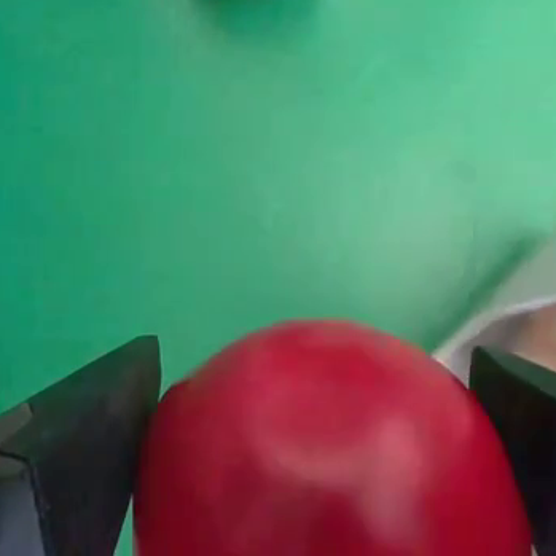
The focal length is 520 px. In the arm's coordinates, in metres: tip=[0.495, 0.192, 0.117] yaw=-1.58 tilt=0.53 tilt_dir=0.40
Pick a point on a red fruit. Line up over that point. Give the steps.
Red fruit: at (324, 450)
Spot straight below the gripper: (324, 361)
Gap right in the picture ~ 0.006 m
Gap up in the picture ~ -0.009 m
Picture right, in the arm's axes = (cos(yaw), sin(yaw)) = (cos(-1.58), sin(-1.58)) = (-0.009, -1.000)
Picture up, in the arm's axes = (-sin(yaw), cos(yaw)) = (1.000, -0.009)
Move = gap right * picture right + gap up * picture up = 0.006 * (-0.009, -1.000) + (-0.009) * (1.000, -0.009) = (-0.009, -0.006) m
Target = tip + move = (0.495, 0.192) + (-0.009, -0.006) = (0.486, 0.186) m
Length of the move = sqrt((-0.009)**2 + (-0.006)**2) = 0.011 m
Lined up to begin with (within 0.02 m)? 0.011 < 0.02, so yes
